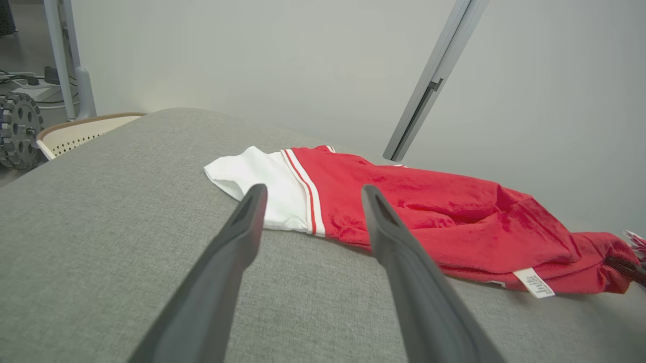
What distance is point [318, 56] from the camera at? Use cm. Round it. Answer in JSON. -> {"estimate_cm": 66}
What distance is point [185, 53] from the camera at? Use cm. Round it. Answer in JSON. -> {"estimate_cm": 69}
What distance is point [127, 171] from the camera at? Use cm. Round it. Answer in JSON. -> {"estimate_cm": 27}
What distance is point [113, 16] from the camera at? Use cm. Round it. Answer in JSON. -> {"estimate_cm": 66}
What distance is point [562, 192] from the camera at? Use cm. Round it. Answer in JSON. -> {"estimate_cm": 77}
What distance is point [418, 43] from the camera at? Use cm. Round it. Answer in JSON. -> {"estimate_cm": 62}
